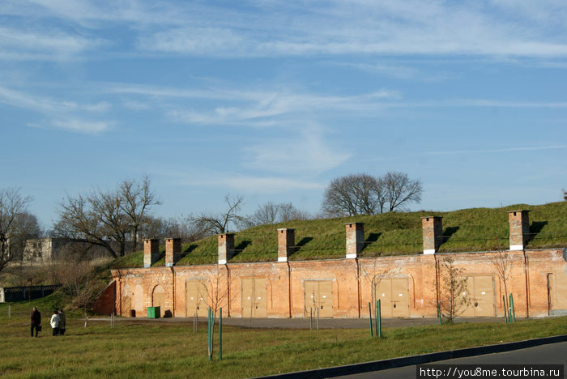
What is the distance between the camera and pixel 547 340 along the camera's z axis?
16.8m

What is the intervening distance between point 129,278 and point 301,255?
15.7 meters

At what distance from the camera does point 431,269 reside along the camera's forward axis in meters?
34.7

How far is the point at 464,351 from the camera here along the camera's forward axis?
14805 mm

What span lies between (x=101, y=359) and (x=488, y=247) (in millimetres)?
22889

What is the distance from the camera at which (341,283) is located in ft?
124

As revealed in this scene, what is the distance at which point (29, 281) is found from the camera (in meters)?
64.3

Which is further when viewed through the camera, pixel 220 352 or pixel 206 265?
pixel 206 265

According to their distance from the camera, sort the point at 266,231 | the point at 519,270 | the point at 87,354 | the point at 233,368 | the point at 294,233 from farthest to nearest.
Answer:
the point at 266,231 → the point at 294,233 → the point at 519,270 → the point at 87,354 → the point at 233,368

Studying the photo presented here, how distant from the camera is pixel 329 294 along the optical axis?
125 feet

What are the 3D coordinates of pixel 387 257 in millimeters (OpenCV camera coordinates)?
(5988, 3938, 36125)

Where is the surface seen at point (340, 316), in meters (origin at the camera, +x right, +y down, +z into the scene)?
(3.42, 7.59, 37.59)

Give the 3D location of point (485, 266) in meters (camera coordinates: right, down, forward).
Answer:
(10.69, 4.05, 33.22)

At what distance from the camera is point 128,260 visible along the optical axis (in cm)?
5031

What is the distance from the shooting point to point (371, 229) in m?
43.7

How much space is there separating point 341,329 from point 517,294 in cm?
1101

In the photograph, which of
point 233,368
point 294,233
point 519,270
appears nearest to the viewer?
point 233,368

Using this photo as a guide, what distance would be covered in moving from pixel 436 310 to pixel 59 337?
19.5 meters

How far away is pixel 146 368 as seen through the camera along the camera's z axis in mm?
14039

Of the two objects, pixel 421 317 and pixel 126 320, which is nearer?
pixel 421 317

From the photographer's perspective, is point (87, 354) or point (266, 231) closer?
point (87, 354)

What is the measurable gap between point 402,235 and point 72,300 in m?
26.1

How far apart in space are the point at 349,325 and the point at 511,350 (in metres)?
15.7
